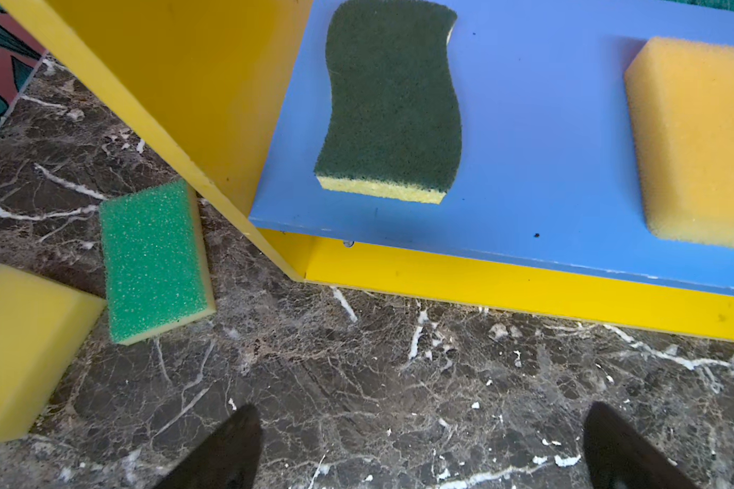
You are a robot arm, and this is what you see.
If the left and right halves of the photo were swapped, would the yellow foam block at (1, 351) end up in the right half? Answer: Yes.
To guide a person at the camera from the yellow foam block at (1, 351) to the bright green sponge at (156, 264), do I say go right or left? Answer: Right.
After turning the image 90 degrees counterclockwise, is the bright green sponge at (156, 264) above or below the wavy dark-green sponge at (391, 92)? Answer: Below.
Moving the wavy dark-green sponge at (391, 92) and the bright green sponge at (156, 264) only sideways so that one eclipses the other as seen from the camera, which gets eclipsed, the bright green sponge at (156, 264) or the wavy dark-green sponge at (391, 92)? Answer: The bright green sponge.
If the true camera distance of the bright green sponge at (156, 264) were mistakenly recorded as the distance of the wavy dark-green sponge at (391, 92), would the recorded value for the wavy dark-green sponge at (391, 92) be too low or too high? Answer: Too high.
